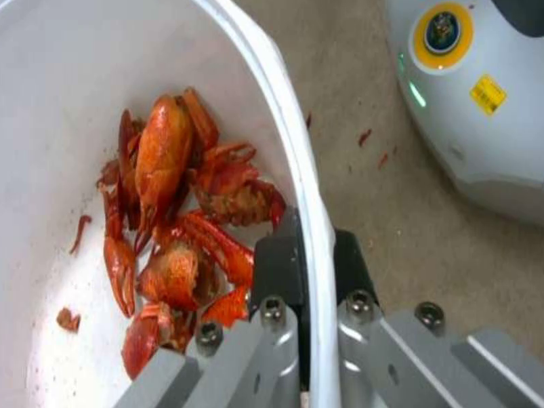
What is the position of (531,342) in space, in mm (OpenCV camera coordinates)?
(478, 191, 610)

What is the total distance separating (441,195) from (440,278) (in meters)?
0.133

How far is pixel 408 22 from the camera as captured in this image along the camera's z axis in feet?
1.829

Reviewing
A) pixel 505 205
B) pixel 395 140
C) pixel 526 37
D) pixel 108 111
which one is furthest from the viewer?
pixel 395 140

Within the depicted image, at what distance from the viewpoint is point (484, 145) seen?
50.2 cm

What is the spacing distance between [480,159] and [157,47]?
1.714 ft

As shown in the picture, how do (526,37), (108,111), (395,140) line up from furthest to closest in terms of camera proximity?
(395,140), (526,37), (108,111)

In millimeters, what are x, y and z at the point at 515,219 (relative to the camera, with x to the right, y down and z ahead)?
(479, 23, 650)

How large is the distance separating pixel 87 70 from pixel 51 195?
6.7cm

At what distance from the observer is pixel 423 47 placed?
1.729 feet

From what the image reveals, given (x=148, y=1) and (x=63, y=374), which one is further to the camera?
(x=63, y=374)

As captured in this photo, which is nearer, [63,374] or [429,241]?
[63,374]

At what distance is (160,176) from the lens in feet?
0.557

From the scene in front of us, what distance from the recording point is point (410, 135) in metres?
0.769

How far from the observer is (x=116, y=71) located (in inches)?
7.07

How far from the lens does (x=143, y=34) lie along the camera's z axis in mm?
161

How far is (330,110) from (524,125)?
477mm

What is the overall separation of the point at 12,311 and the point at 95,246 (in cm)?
5.3

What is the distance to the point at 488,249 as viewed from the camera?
2.177 feet

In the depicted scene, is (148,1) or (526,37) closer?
(148,1)

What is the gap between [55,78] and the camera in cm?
17.5

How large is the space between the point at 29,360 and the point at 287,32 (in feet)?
3.061

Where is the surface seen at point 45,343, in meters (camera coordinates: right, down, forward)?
(-0.140, 0.065, 0.205)
